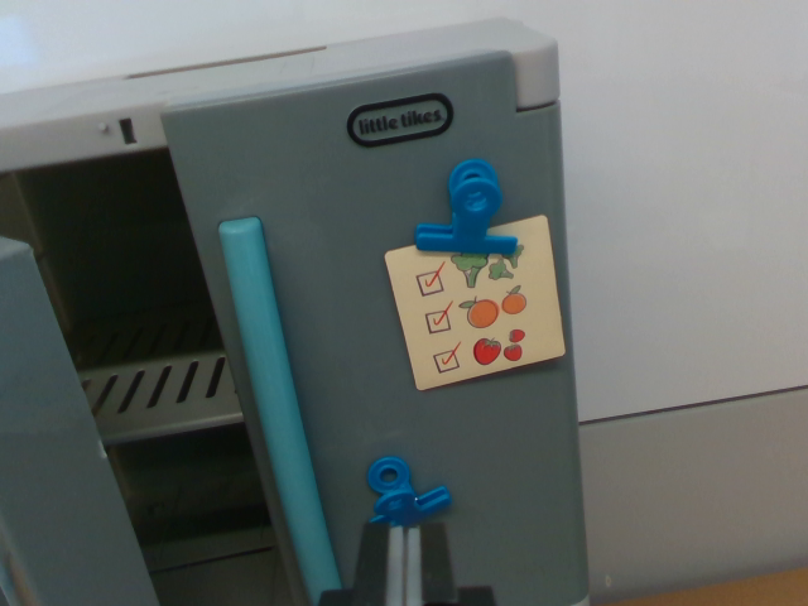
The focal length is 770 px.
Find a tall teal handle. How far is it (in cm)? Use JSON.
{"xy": [272, 404], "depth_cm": 36.7}
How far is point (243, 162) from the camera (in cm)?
35.1
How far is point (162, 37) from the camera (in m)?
0.53
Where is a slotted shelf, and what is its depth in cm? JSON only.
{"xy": [152, 392], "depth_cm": 51.0}
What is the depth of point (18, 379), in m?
0.29
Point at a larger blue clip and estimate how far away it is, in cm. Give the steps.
Position in the image: (467, 208)
Edges: (466, 160), (466, 253)
Span in pixels = 253 - 160 = 93 px
True span ≈ 4.3 cm
Distance from the camera = focal length × true span / span in pixels = 770 × 4.3 / 93 = 35.6 cm
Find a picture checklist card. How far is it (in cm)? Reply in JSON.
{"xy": [477, 303], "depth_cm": 38.4}
